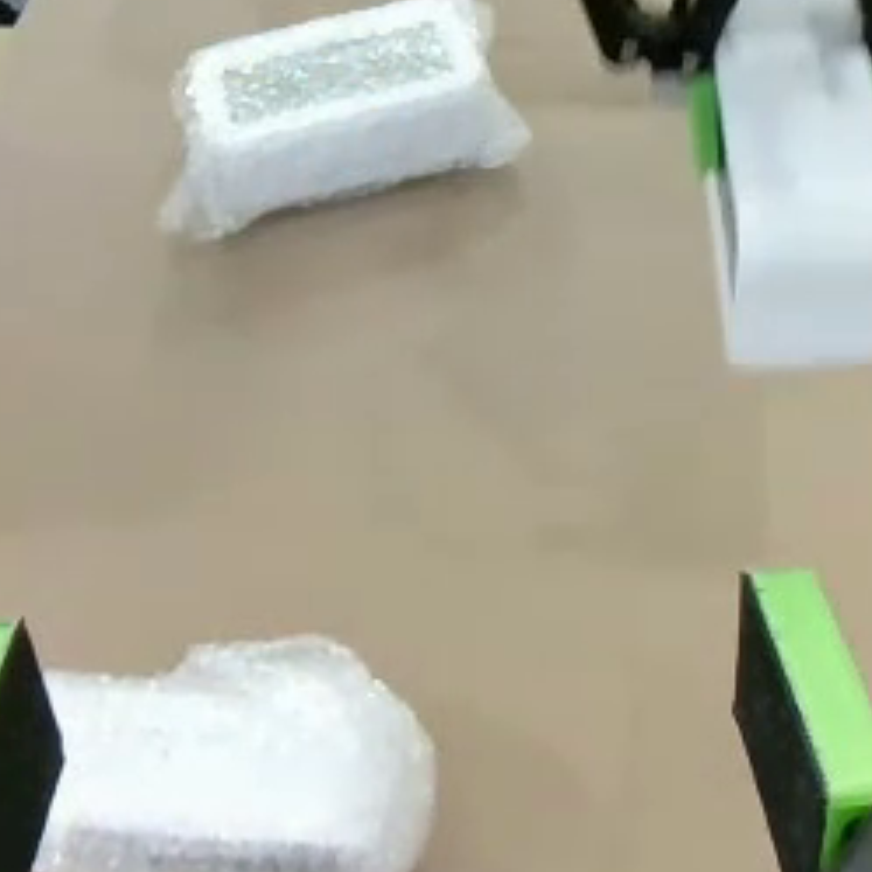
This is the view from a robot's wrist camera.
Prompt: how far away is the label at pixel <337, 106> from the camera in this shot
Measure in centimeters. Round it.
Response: 59cm

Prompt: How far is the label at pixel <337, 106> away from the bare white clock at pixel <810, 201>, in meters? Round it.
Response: 0.30m

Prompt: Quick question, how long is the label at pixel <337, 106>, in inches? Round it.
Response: 6in

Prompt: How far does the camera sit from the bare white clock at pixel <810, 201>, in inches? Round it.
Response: 13in

